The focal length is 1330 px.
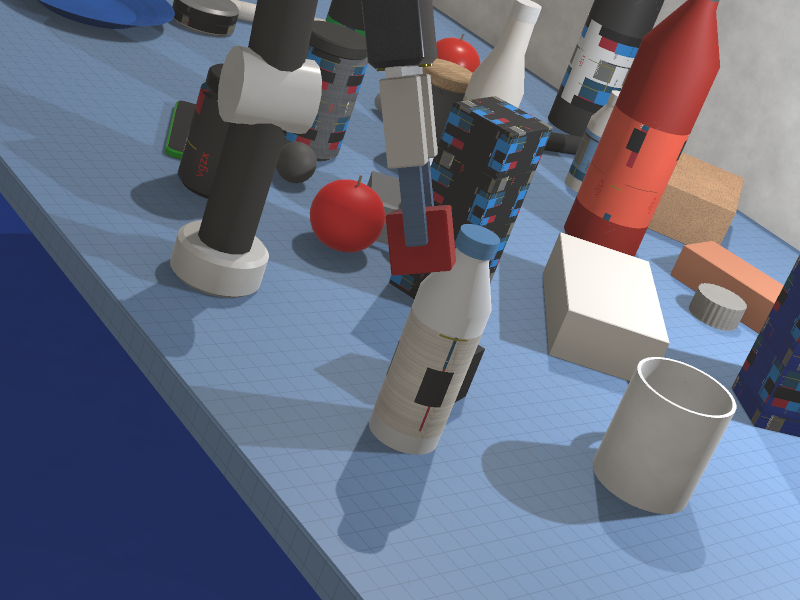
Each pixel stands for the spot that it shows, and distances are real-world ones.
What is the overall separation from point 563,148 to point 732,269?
1.181 ft

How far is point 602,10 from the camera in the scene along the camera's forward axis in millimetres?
1784

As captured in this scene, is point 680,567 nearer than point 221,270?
Yes

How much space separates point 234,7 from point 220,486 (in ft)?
3.373

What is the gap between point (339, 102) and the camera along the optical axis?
1.422 meters

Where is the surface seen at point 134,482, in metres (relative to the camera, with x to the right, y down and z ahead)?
(-0.476, 0.327, 2.385)

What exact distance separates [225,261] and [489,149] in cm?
24.9

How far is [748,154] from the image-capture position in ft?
5.836

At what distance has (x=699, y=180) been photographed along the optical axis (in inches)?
64.54

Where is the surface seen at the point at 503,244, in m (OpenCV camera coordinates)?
(0.097, -0.052, 1.246)

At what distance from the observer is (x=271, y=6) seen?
1038 mm

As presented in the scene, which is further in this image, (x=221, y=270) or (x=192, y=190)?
(x=192, y=190)

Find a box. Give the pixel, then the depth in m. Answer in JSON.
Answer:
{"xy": [697, 202], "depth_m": 1.584}

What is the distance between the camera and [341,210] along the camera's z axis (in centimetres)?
123.3

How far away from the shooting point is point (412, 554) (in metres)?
0.894

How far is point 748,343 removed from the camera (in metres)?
1.401

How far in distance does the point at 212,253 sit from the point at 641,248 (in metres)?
0.620
